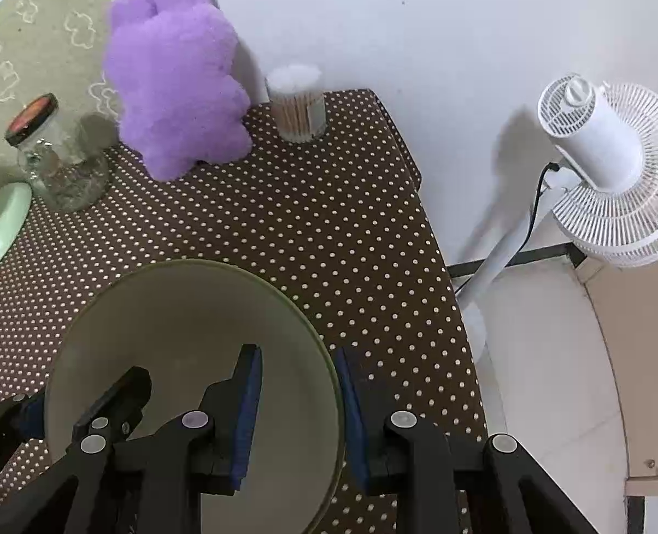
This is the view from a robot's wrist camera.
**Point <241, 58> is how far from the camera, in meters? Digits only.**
0.333

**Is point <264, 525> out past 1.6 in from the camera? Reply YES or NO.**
YES

